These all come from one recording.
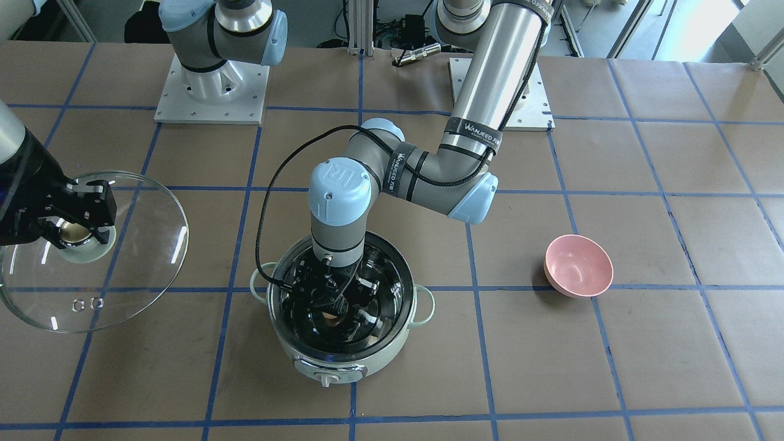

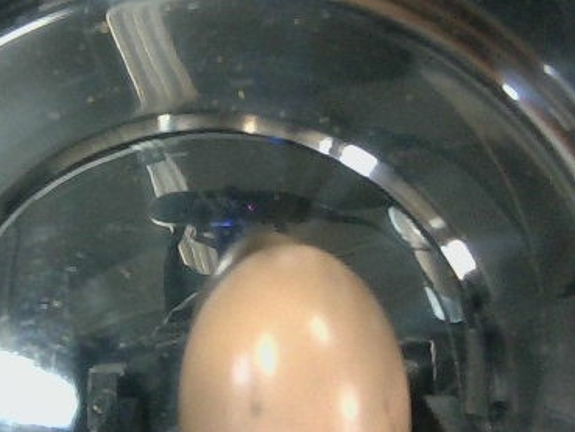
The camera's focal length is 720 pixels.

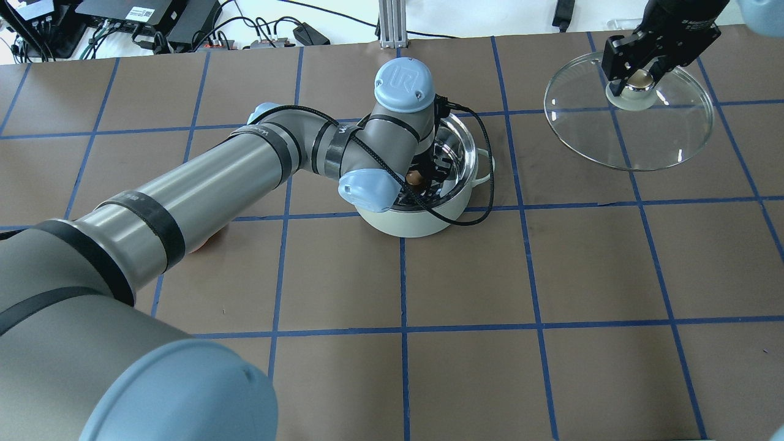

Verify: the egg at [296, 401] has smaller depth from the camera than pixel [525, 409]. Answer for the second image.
Yes
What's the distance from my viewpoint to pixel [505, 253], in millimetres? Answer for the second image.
175 mm
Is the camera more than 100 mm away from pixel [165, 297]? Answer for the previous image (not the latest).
Yes
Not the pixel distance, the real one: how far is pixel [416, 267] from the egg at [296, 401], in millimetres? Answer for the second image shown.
51 mm
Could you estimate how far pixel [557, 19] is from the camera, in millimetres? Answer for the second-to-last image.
161 mm
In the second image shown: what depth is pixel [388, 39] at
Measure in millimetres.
169 mm
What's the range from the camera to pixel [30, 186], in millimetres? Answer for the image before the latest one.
160 mm
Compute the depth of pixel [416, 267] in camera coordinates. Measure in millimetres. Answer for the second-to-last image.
174 mm
